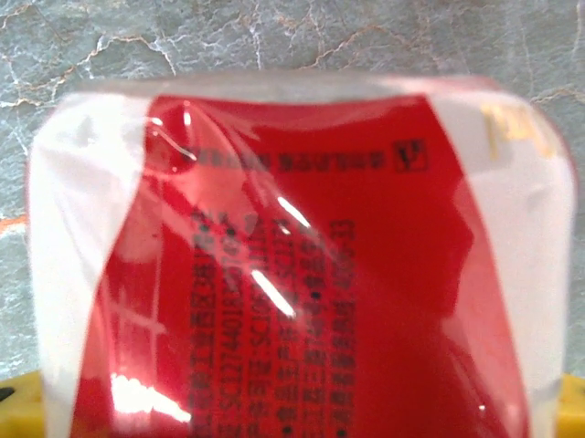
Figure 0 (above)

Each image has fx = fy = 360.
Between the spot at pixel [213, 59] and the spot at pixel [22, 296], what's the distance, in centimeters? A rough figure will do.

9 centimeters

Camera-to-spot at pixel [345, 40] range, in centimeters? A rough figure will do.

10 centimeters

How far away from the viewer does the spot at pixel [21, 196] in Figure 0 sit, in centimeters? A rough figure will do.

10 centimeters

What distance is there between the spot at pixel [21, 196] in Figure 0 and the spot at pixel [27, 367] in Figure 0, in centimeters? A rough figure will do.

5 centimeters

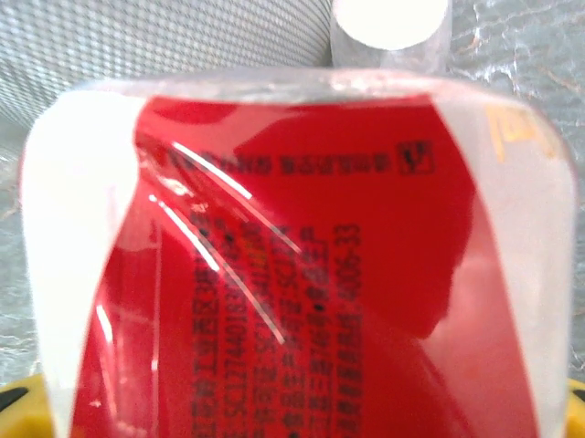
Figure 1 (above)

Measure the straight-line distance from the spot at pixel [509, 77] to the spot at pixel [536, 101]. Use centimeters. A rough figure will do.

2 centimeters

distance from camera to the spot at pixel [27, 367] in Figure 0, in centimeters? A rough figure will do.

10 centimeters

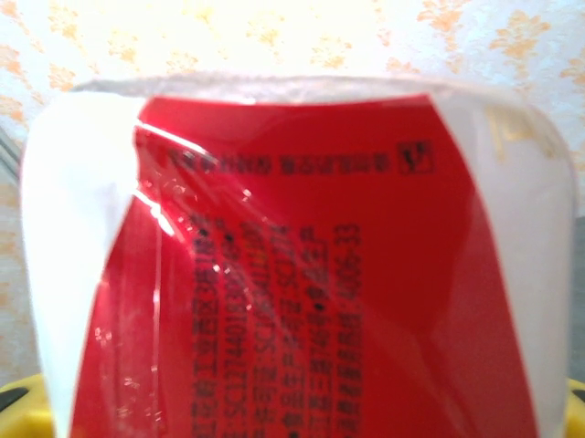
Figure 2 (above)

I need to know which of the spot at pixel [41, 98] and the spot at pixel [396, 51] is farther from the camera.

the spot at pixel [41, 98]

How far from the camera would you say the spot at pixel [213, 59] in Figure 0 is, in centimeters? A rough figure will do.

10 centimeters

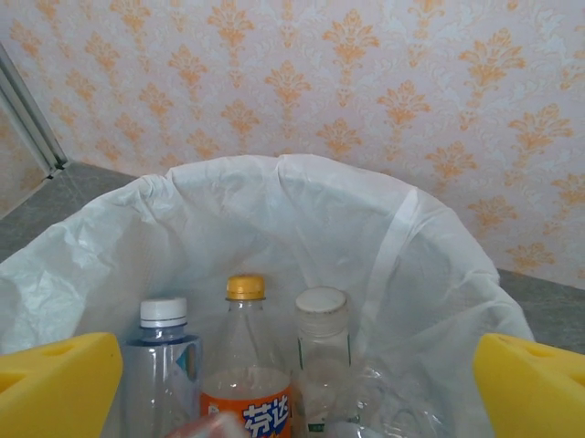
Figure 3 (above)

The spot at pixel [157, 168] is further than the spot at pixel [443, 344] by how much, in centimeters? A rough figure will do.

45 centimeters

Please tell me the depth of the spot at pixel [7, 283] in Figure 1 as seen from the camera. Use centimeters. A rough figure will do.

22 centimeters

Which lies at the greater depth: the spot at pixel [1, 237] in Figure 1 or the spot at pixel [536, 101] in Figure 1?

the spot at pixel [1, 237] in Figure 1

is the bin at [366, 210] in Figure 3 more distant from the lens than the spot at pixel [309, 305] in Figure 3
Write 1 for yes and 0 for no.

0

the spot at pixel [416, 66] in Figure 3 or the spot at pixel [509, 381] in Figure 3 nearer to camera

the spot at pixel [509, 381] in Figure 3

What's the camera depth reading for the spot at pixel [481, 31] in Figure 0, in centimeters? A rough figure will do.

10 centimeters

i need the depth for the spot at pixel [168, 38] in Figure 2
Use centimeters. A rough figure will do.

51 centimeters

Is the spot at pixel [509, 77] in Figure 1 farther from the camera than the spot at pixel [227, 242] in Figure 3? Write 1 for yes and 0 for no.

0

